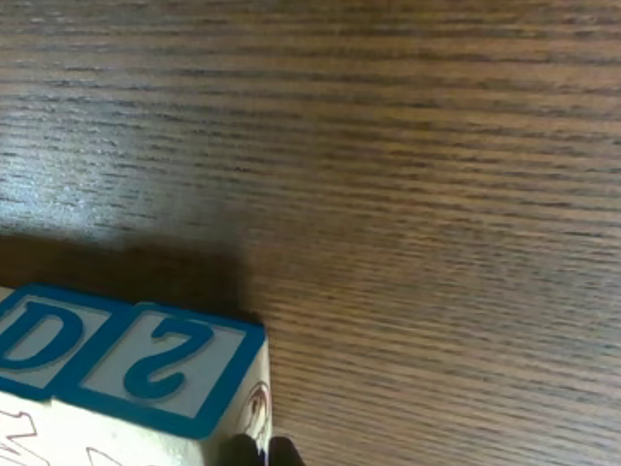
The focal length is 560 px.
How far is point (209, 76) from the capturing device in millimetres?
86

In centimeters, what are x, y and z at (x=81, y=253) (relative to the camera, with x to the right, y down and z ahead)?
(-4.8, 0.4, 11.3)

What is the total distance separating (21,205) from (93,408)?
0.156ft

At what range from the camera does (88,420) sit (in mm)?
90

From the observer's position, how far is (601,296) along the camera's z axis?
85mm

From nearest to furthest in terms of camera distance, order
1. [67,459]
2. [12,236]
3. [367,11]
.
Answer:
[367,11], [67,459], [12,236]

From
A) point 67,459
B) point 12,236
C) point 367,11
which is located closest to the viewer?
point 367,11

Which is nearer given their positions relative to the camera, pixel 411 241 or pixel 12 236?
pixel 411 241

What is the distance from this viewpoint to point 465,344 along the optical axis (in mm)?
95

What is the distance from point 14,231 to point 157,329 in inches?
1.59

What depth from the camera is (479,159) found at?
8.0 centimetres

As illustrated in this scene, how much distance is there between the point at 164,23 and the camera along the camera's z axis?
84mm

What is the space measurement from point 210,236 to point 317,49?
39 mm

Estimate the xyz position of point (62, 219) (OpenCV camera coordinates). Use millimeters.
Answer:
(-50, -3, 109)

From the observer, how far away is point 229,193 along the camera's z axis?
0.095 meters

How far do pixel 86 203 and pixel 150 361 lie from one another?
0.033 m

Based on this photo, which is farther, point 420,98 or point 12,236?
point 12,236

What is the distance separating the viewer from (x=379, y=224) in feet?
0.293

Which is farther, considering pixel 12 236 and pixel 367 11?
pixel 12 236

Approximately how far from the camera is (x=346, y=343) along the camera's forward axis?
0.337ft

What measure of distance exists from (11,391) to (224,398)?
0.038 meters

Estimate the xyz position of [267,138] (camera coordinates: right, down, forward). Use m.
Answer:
(-0.007, -0.015, 0.088)

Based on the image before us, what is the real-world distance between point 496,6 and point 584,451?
7.5cm
